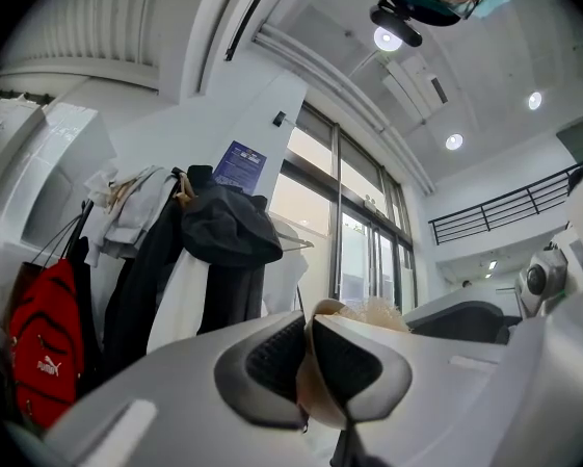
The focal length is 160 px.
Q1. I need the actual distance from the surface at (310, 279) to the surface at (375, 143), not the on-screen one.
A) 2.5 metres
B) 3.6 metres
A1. B

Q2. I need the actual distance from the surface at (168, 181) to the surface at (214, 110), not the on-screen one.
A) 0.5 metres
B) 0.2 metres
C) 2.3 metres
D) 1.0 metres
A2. D

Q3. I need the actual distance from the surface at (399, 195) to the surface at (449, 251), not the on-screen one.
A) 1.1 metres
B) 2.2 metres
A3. B

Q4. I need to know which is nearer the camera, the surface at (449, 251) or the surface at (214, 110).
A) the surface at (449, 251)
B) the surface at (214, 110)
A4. B

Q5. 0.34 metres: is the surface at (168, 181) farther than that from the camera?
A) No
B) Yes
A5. B

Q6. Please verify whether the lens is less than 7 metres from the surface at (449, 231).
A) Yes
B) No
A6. A

